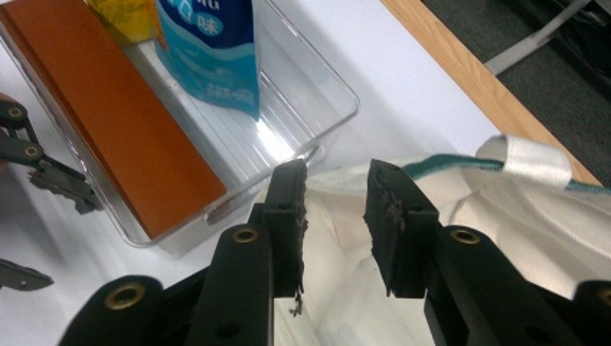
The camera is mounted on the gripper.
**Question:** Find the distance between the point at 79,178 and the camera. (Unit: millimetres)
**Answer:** Roughly 184 millimetres.

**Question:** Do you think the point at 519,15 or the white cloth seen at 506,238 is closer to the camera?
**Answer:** Looks like the white cloth seen at 506,238.

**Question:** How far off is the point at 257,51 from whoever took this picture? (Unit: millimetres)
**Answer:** The camera is 195 millimetres from the point at 257,51.

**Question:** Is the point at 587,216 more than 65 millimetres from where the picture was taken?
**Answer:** Yep.

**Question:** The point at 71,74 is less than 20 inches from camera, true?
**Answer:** Yep.

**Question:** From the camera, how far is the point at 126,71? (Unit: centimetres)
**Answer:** Its depth is about 19.6 centimetres.

